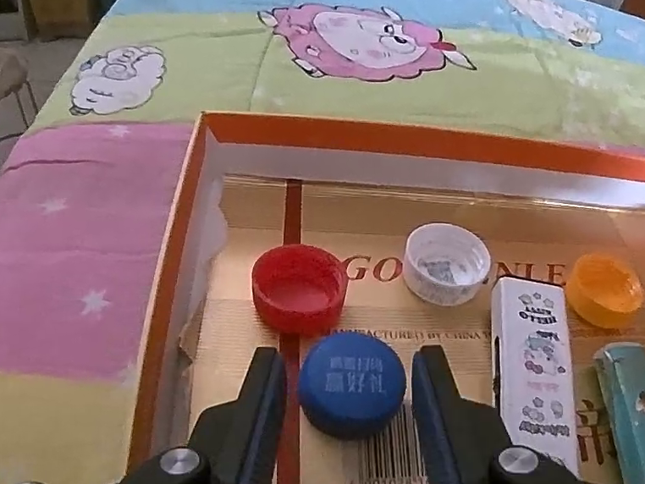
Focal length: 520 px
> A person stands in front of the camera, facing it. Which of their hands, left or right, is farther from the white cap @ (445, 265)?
right
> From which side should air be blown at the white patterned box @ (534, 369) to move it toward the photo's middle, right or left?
right
